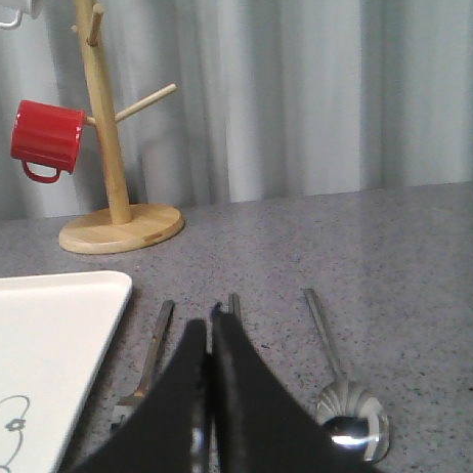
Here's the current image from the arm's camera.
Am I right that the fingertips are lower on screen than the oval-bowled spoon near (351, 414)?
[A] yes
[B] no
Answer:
B
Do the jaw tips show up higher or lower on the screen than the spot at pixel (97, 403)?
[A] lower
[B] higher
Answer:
B
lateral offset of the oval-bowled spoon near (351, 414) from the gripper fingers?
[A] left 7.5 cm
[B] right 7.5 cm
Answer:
B
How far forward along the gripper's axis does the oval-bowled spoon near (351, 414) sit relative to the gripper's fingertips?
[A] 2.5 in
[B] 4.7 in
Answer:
B
